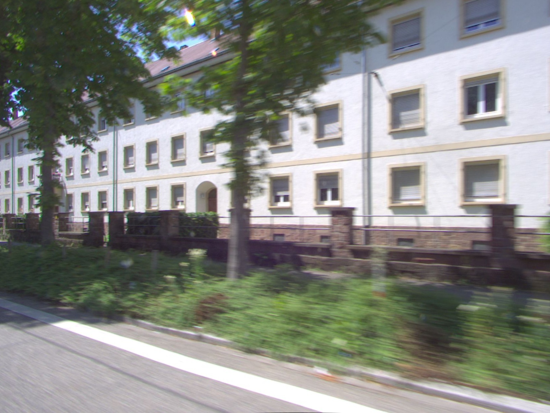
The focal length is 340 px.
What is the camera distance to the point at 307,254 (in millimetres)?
9123

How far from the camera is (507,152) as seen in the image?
11358mm

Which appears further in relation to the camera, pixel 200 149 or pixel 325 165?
pixel 200 149

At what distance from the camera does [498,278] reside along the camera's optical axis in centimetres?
640

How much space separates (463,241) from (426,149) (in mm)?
3660

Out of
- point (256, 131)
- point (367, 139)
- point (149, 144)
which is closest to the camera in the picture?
point (256, 131)

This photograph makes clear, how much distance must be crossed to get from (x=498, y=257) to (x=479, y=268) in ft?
1.38

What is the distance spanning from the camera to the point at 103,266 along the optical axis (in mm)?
6965

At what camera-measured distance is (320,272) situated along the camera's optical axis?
28.4ft

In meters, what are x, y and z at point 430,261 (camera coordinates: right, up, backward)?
(3.43, -1.16, -7.19)

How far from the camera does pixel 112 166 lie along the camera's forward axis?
26703 mm

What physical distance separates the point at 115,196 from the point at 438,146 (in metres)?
22.9

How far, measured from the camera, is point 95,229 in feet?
52.5

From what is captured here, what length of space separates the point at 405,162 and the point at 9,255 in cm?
1316

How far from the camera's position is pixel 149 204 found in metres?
24.1

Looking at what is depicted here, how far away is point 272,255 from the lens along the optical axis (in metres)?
9.76

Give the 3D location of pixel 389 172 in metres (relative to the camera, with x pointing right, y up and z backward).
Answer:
(4.82, 1.38, -13.84)

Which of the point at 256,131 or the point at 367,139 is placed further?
the point at 367,139

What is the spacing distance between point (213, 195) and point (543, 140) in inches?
668

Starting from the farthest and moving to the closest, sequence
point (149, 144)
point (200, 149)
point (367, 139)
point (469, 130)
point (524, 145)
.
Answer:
point (149, 144) → point (200, 149) → point (367, 139) → point (469, 130) → point (524, 145)

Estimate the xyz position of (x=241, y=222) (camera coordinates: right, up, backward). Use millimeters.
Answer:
(-516, -242, -5282)

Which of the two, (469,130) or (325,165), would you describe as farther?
(325,165)

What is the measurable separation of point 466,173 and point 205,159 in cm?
1417
